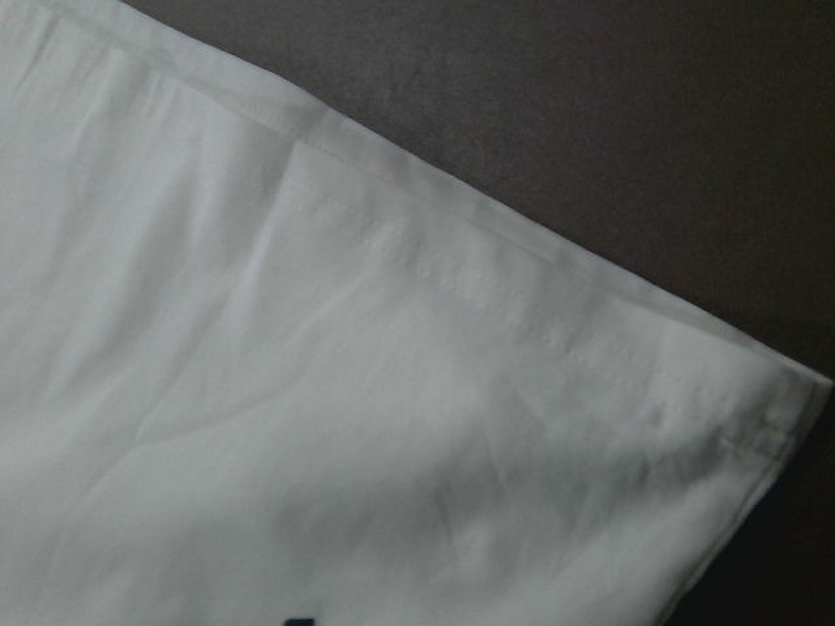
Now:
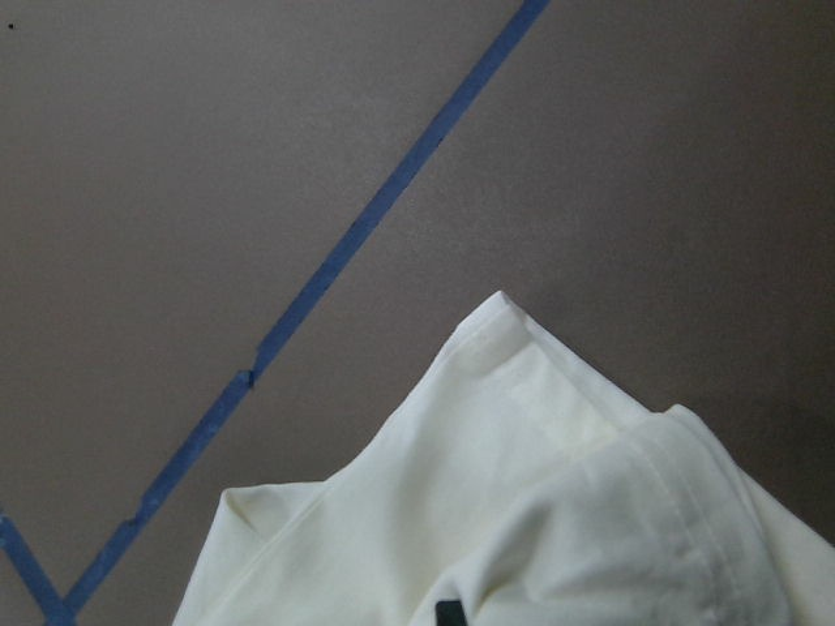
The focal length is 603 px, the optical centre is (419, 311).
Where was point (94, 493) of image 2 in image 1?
out of view
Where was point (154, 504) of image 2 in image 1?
out of view
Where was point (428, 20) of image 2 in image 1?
out of view
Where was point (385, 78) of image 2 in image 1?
out of view
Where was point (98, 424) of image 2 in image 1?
out of view
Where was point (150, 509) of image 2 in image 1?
out of view
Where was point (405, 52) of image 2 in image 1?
out of view
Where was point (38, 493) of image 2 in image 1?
out of view
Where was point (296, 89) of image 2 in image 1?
out of view
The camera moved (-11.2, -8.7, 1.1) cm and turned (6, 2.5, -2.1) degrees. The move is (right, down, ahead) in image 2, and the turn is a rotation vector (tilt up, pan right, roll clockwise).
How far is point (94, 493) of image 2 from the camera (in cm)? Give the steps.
In image 1: out of view, so can't triangulate
Estimated depth ≈ 26.1 cm
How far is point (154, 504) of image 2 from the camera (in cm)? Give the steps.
In image 1: out of view, so can't triangulate
Estimated depth ≈ 24.9 cm
